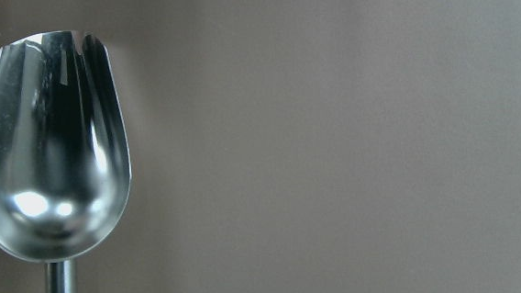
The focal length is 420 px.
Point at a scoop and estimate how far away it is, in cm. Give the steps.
Position in the image: (50, 152)
Endpoints: (40, 261), (74, 32)
Size in the image = √((74 − 40)² + (261 − 32)²) = 232 px
Real size ≈ 14.9 cm
Distance = focal length × real size ÷ size in the image = 420 × 14.9 ÷ 232 = 27.0 cm
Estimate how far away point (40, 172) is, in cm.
28.1
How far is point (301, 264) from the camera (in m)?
0.324
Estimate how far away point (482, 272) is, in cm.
33.4
